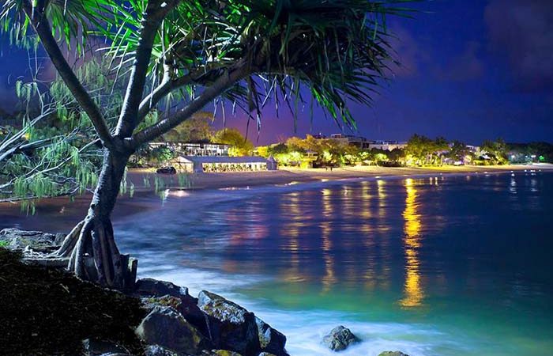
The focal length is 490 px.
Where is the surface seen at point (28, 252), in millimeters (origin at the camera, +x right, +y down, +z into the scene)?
(-2742, 824, 5410)

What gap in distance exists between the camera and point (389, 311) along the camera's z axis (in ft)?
29.1

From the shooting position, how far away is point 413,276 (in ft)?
38.5

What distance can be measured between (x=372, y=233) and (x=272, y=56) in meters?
15.0

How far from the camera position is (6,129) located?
7.21 m

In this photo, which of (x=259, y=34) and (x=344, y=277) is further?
(x=344, y=277)

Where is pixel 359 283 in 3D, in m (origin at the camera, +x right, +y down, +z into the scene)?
(1.83, 2.33, 10.85)

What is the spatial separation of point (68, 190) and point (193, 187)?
3529cm

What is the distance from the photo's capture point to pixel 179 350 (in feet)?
11.8

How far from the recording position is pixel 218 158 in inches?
2333

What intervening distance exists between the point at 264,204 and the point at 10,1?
2557 centimetres

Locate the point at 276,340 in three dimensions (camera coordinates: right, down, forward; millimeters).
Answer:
(5, 1986, 5996)

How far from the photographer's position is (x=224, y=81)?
4.61 meters

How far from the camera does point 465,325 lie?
27.4 ft

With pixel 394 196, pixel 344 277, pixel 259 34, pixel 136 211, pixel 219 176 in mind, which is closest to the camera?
pixel 259 34

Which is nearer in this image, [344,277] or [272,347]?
[272,347]

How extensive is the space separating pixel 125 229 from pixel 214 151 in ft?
176

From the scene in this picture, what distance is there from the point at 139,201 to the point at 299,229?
12.4 m

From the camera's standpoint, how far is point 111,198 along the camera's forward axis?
4945mm

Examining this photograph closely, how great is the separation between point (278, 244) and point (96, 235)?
37.0 ft

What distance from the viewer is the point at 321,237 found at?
57.5 ft

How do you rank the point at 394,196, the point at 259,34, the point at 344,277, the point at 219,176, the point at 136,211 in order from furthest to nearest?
the point at 219,176 > the point at 394,196 > the point at 136,211 > the point at 344,277 > the point at 259,34

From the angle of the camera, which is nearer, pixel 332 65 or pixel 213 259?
pixel 332 65
